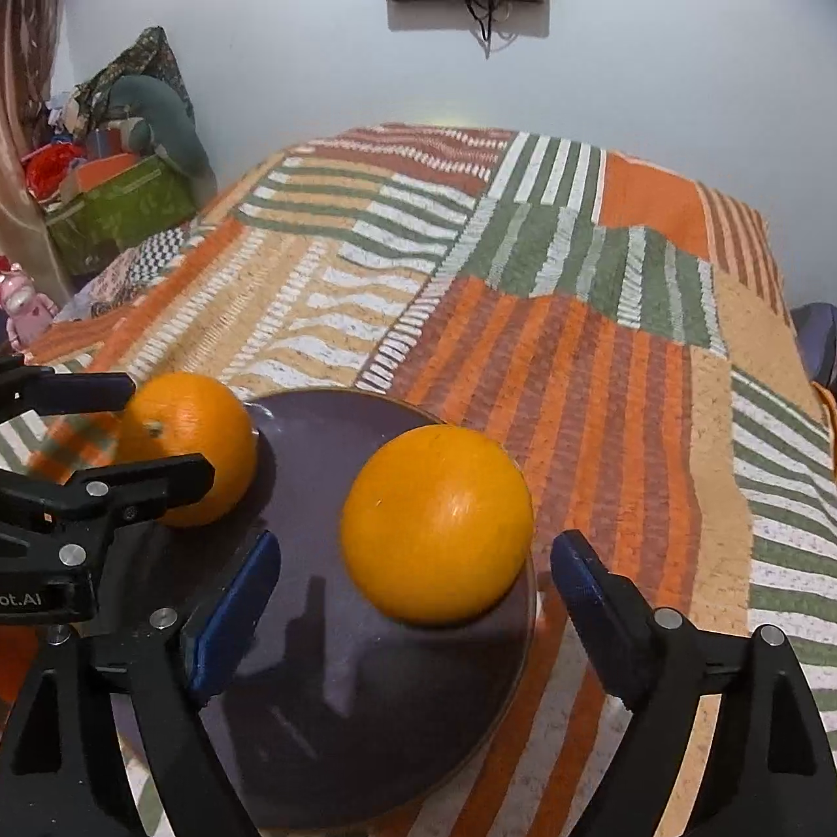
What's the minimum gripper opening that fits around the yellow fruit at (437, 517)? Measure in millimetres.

Approximately 58 millimetres.

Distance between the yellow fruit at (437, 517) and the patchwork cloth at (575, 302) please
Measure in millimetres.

Approximately 190 millimetres.

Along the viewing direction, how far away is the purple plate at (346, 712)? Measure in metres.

Approximately 0.11 metres.

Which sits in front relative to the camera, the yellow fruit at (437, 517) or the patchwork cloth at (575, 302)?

The yellow fruit.

